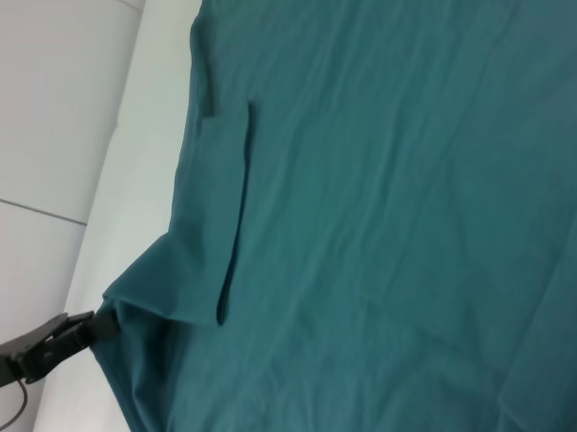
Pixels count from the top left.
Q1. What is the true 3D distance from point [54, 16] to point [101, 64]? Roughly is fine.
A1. Looks like 96 mm.

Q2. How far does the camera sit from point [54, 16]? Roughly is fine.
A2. It's about 912 mm away.

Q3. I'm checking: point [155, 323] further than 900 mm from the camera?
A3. No.

